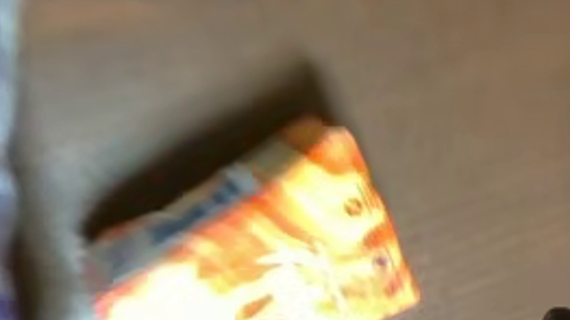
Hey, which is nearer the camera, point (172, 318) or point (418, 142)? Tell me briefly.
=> It looks like point (172, 318) is nearer.
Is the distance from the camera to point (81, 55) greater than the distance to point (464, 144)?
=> No.
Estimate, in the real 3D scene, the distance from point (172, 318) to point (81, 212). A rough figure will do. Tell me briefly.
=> Close to 40 mm.
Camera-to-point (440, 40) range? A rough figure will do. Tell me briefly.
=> That's 203 mm.
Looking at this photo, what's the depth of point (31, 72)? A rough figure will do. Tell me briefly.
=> It's about 170 mm away.
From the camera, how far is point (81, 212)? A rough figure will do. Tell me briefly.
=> It's about 184 mm away.
